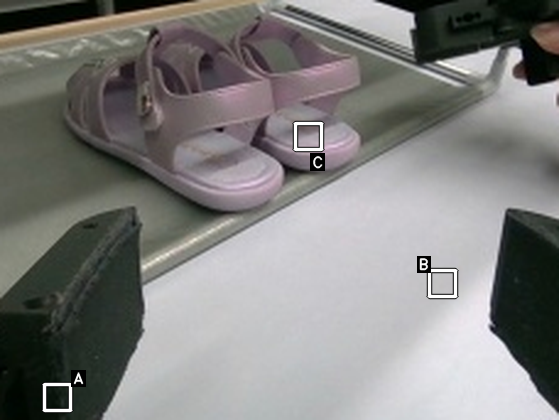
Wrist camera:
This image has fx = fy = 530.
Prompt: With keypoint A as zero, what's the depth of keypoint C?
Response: ~24.3 cm.

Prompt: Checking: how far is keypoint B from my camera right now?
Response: ~25.8 cm.

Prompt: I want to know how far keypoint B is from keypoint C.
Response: ~11.4 cm.

